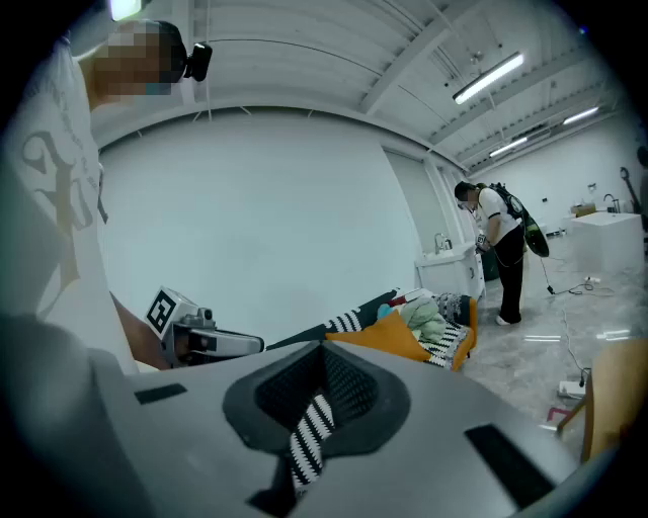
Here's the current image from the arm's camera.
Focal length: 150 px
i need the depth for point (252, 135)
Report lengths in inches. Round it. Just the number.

42

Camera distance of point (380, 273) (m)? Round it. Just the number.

1.33

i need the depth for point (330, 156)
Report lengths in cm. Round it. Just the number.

136

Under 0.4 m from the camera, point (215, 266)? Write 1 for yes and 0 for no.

0

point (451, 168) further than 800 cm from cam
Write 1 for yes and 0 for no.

0

